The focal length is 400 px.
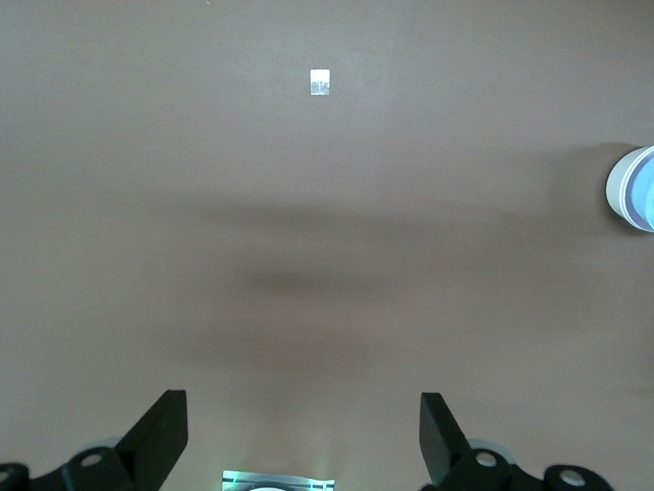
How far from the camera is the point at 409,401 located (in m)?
0.656

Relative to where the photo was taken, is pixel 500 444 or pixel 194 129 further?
pixel 500 444

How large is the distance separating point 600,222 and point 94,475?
66.3cm

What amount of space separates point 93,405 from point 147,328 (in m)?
0.180

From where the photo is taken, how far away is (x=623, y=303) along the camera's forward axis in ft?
2.007

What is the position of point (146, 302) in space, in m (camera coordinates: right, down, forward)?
(-0.278, 0.079, 0.597)

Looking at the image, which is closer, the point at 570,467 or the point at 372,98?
the point at 570,467

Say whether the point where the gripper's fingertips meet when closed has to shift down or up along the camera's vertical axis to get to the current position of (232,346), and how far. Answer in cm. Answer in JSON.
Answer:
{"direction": "down", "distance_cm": 8.9}

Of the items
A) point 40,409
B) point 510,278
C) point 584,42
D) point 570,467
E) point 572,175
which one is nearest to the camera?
point 570,467

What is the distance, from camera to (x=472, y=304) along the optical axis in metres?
0.607

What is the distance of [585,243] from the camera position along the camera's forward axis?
582mm

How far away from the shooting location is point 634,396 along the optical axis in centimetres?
66.2

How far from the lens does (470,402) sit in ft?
2.162

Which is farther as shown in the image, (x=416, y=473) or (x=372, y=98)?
(x=416, y=473)

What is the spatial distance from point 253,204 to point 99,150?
0.713 feet

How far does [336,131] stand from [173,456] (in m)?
0.458

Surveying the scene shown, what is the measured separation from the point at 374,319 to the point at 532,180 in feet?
0.996

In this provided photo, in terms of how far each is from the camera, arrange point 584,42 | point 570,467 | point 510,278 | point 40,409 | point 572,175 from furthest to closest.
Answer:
point 40,409 > point 510,278 > point 572,175 > point 584,42 > point 570,467

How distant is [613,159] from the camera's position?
1.789 feet

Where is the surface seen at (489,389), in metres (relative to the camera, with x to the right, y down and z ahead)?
(0.265, 0.230, 0.652)

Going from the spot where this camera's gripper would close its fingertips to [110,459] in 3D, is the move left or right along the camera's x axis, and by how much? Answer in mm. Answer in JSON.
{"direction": "left", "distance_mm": 48}

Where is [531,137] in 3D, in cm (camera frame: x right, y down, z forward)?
(27.4, -15.3, 53.5)

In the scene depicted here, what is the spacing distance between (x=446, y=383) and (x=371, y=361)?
131 millimetres

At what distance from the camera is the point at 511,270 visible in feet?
1.942

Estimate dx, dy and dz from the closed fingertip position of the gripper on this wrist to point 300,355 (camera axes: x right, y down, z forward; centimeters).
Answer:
(-3.6, 10.5, 46.4)

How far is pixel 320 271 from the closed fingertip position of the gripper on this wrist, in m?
0.424

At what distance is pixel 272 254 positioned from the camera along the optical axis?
578 mm
